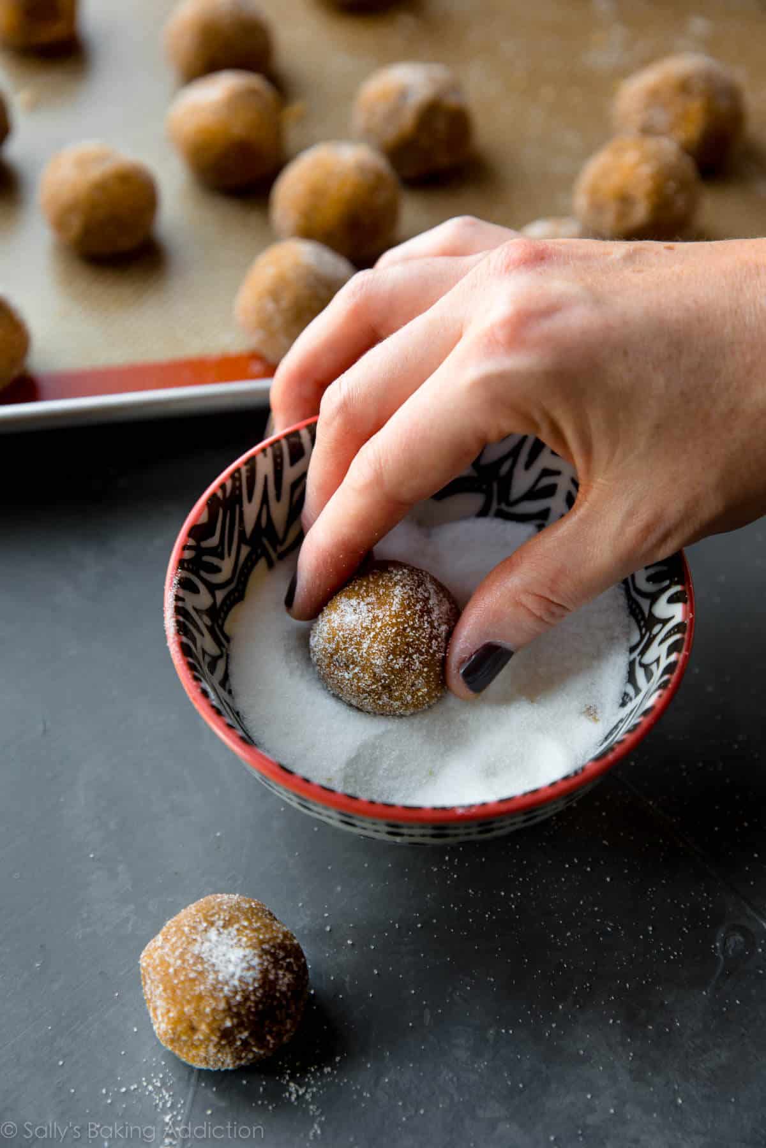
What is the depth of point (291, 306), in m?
0.515
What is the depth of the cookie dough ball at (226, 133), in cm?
56.4
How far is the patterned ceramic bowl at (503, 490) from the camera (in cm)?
42.4
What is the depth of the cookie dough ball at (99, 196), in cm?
54.5
